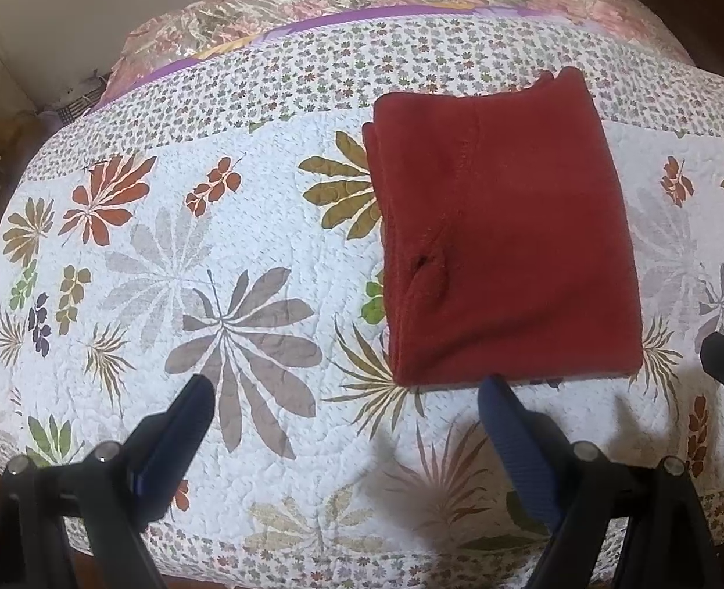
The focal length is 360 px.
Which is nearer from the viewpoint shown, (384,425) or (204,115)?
(384,425)

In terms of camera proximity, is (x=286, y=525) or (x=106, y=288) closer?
(x=286, y=525)

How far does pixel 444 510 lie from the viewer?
24.1 cm

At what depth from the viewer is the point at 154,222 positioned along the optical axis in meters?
0.351

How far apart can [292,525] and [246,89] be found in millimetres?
478

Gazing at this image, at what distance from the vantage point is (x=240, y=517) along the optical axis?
259 mm

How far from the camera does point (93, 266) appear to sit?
0.335 meters

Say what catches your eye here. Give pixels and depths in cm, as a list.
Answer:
- quilt (228, 275): 31.8 cm

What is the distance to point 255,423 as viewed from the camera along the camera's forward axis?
279 millimetres

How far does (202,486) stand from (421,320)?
0.248 metres

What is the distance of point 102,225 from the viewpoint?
35.3 cm

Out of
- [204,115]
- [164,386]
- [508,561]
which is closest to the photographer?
[508,561]

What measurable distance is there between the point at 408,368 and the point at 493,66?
335mm

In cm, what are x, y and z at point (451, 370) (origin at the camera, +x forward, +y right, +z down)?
(24.2, 6.3, 5.4)

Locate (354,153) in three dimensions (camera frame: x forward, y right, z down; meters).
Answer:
(0.331, -0.007, -0.138)

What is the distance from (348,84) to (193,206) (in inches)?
8.72

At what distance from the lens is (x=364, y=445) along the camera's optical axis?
10.36 inches

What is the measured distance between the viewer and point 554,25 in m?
0.310
